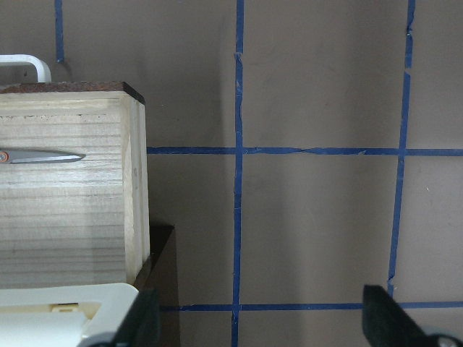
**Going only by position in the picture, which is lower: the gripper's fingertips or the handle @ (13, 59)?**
the gripper's fingertips

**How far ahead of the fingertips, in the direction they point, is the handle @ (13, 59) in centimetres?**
17.9

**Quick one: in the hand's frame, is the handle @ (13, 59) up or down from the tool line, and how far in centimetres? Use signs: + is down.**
-15.4

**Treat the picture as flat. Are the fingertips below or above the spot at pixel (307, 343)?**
above

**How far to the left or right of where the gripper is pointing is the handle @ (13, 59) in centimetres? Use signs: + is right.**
-22.7

